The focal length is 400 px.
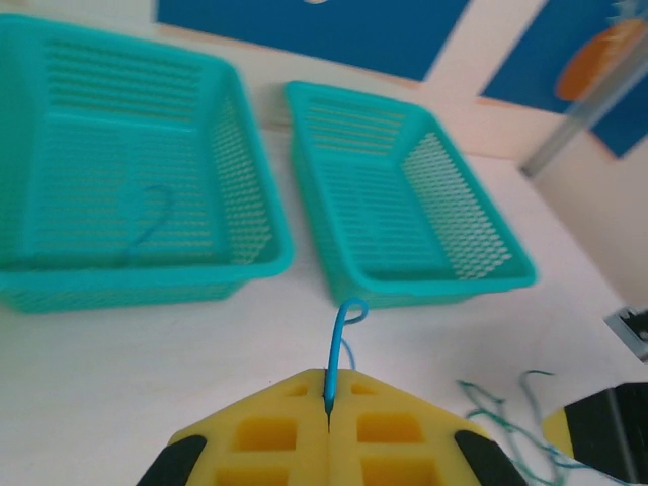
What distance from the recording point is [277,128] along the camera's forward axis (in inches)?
25.51

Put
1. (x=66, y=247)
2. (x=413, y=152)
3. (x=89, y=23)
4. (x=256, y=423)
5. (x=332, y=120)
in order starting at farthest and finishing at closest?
(x=413, y=152)
(x=332, y=120)
(x=89, y=23)
(x=66, y=247)
(x=256, y=423)

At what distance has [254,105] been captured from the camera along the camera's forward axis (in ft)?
2.00

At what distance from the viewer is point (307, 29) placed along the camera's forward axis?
54.0 centimetres

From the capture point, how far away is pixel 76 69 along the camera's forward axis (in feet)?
1.54

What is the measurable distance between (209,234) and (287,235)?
136 millimetres

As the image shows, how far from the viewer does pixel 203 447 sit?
6.1 centimetres

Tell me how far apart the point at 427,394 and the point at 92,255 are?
0.38 metres

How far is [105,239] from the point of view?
0.41m

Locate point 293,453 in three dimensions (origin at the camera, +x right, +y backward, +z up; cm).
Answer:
(-0.5, -5.9, -3.2)

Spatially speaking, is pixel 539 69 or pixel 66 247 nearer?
pixel 66 247

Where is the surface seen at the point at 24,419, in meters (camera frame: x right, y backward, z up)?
(-0.226, -0.298, -0.134)

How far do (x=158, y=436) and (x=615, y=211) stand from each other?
2.829ft

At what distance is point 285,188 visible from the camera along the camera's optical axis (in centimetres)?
56.3

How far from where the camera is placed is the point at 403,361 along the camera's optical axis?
1.481 ft

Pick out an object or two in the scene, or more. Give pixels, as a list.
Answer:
- blue cable (335, 349)

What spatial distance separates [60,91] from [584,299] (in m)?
0.82

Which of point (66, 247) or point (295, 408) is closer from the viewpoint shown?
point (295, 408)
